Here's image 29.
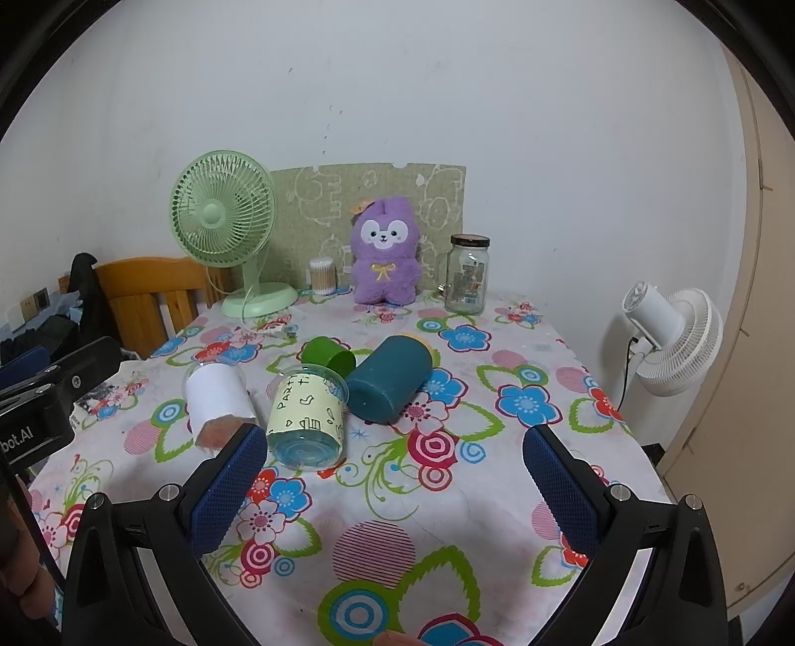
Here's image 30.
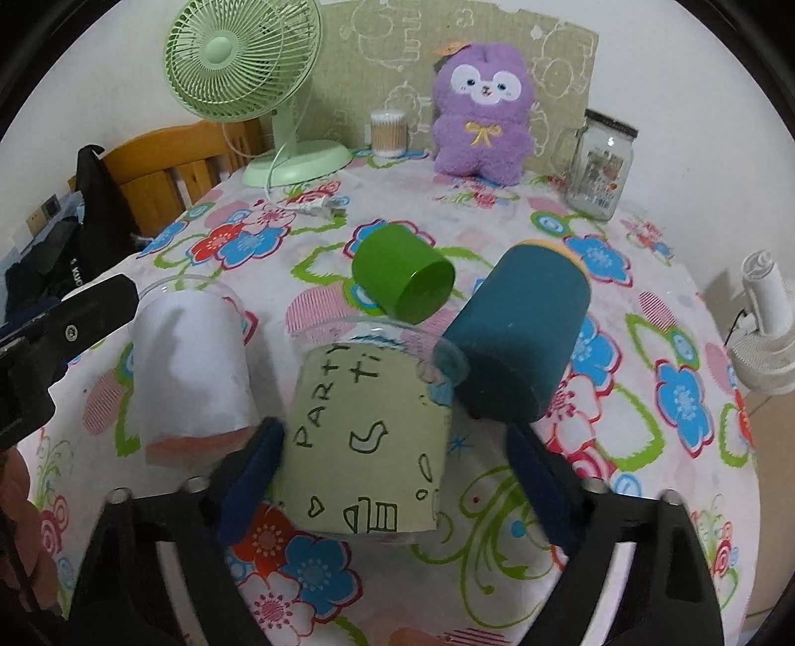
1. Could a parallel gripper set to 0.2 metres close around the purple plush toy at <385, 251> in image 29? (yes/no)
Yes.
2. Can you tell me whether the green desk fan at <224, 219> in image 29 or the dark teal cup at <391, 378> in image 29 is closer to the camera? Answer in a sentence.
Between the green desk fan at <224, 219> in image 29 and the dark teal cup at <391, 378> in image 29, the one more in the foreground is the dark teal cup.
